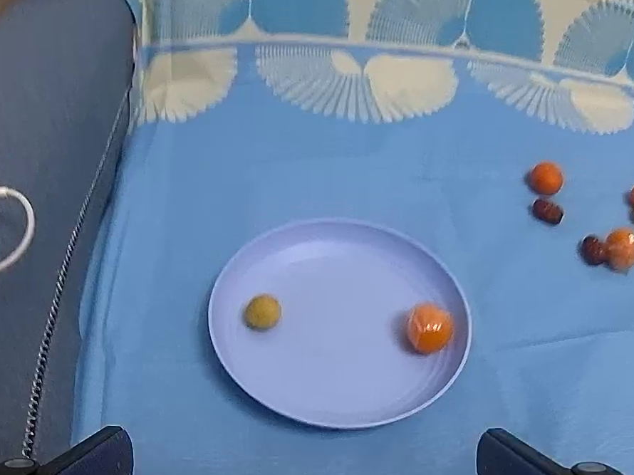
A slot cut to match the width of the pale blue plate near (338, 363) is used for the orange near (429, 325). Is the slot too narrow or too wide for it?

too wide

Which way would a fan aimed from the small yellow-brown round fruit near (262, 312) at the orange near (429, 325) push the air, right or left as seen by the camera?

right

Which direction, right or left as seen by the camera, moves the small yellow-brown round fruit near (262, 312) horizontally farther from the orange near (429, 325)?

left

